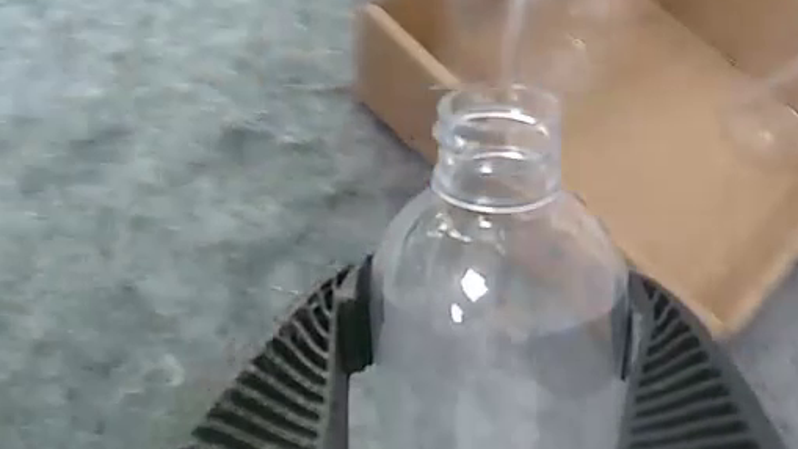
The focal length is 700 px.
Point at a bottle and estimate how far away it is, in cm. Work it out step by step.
Location: (497, 281)
Edge pixels: (373, 313), (627, 313)
Span in pixels = 627 − 373 = 254 px
True span ≈ 4.4 cm
Depth = focal length × true span ÷ span in pixels = 700 × 4.4 ÷ 254 = 12.1 cm
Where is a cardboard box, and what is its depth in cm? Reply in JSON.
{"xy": [717, 226], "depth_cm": 30.4}
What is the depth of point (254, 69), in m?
0.304
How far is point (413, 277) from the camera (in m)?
0.120
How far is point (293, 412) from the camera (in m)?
0.094
